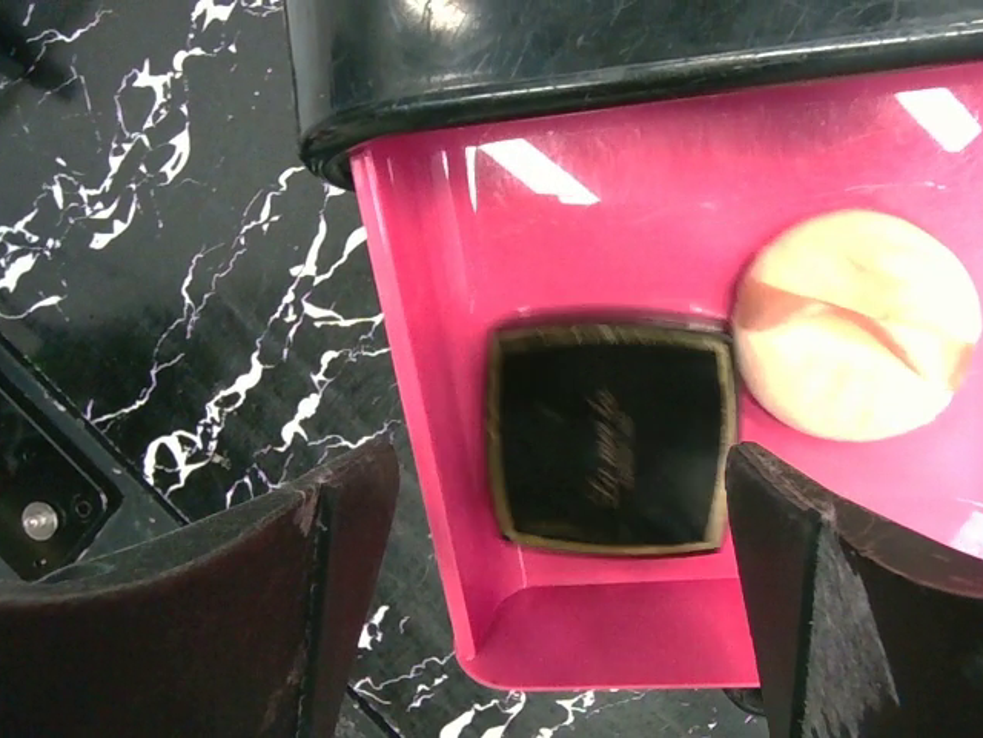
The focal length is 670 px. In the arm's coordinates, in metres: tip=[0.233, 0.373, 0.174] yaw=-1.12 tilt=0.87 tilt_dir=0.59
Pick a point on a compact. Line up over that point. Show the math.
Compact: at (612, 395)
Where the gripper would land: (578, 440)
Error right in the picture ≈ 0.009 m
Error up in the picture ≈ 0.011 m
Picture right, in the arm's axes = (cos(yaw), sin(yaw)) = (cos(-1.12), sin(-1.12)) = (0.436, -0.900)
Picture up, in the arm's axes = (-sin(yaw), cos(yaw)) = (0.900, 0.436)
Move = error right × picture right + error up × picture up = 0.009 × (0.436, -0.900) + 0.011 × (0.900, 0.436) = (0.014, -0.003) m
New position = tip + move = (0.233, 0.373) + (0.014, -0.003) = (0.247, 0.370) m
Length of the move = √(0.014² + (-0.003)²) = 0.014 m
Lined up before moving (within 0.02 m)? 0.014 < 0.02, so yes
